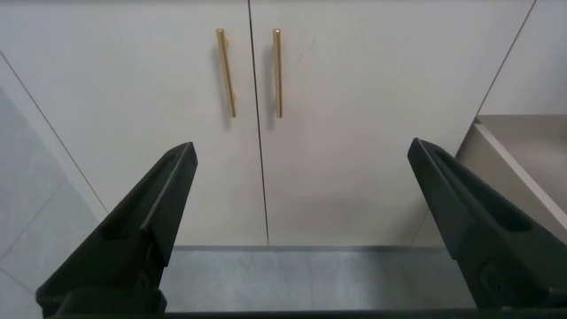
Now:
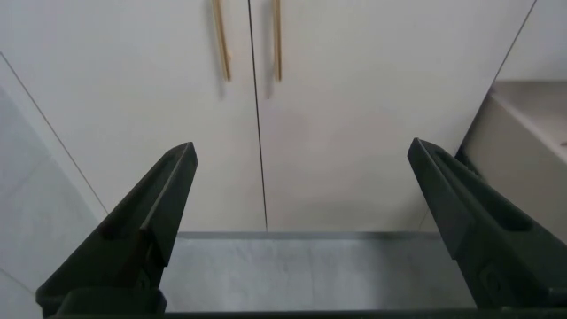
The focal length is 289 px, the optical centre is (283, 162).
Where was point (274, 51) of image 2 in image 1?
[275, 91]
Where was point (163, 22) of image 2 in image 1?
[174, 66]
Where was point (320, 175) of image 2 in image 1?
[318, 196]
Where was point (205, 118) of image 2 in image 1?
[212, 147]
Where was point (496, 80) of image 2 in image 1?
[479, 113]
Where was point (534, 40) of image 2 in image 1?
[513, 81]
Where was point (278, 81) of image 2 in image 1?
[279, 117]
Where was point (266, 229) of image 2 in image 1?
[267, 241]
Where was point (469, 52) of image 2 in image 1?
[455, 91]
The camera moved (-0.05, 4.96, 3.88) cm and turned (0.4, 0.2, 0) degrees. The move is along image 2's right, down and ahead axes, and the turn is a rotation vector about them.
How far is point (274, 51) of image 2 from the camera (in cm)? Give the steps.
Same point in image 1: (275, 91)
Lens distortion: small
Without the rotation = (275, 91) rotated by (-0.4, -0.2, 0) degrees = (274, 93)
Disparity in y = 93 - 51 = 42 px
Pixels from centre = 93 - 162 = -69 px
Depth = (focal length * move down - pixels from centre * move ahead) / disparity = (289 * 4.96 - (-69) * 3.88) / 42 = (1433.44 - (-267.72)) / 42 = 1701.16 / 42 = 40.5 cm
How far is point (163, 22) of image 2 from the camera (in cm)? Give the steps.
Same point in image 1: (174, 66)
Lens distortion: small
Without the rotation = (174, 66) rotated by (-0.4, -0.2, 0) degrees = (173, 68)
Disparity in y = 68 - 22 = 46 px
Pixels from centre = 68 - 162 = -94 px
Depth = (focal length * move down - pixels from centre * move ahead) / disparity = (289 * 4.96 - (-94) * 3.88) / 46 = (1433.44 - (-364.72)) / 46 = 1798.16 / 46 = 39.1 cm
